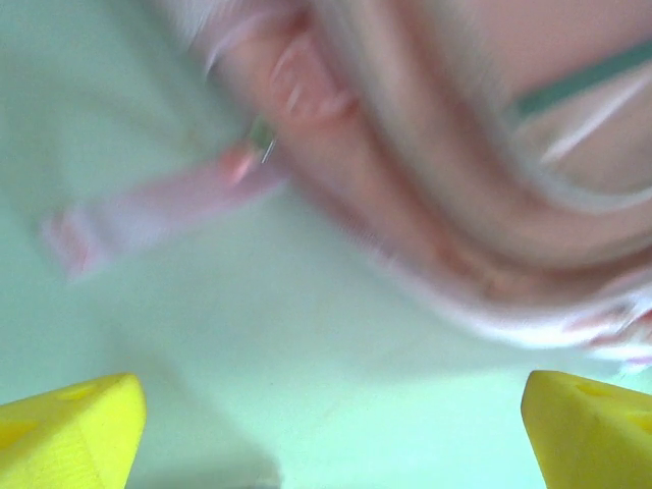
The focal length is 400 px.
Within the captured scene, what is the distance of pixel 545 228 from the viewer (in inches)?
6.78

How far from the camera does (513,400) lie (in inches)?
9.54

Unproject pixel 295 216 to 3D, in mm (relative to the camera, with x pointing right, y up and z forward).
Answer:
(-16, 13, 206)

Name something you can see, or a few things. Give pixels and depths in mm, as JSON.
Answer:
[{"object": "backpack", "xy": [458, 195], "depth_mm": 164}, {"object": "strap", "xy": [154, 209], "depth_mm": 184}]

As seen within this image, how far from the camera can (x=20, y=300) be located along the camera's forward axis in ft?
0.545

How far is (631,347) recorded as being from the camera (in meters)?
0.210

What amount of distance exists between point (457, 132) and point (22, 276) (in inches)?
7.49

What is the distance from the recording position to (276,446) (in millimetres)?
195

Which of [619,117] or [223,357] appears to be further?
[223,357]

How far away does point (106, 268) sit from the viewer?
0.177m

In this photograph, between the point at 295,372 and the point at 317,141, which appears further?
the point at 295,372

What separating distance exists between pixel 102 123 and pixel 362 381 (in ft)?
0.584

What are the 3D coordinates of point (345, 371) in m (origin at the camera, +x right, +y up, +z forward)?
(0.010, -0.068, 0.209)

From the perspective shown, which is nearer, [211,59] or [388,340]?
[211,59]

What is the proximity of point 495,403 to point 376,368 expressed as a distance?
0.083 meters

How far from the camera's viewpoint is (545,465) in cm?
8.5

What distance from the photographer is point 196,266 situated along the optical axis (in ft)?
0.620

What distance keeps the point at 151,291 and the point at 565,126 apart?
18.5 cm
